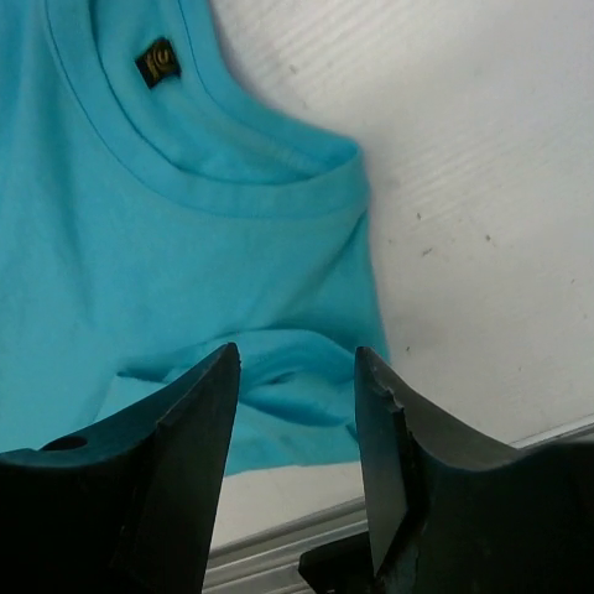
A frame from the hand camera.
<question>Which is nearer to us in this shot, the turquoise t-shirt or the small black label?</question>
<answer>small black label</answer>
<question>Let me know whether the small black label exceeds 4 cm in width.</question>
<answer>no</answer>
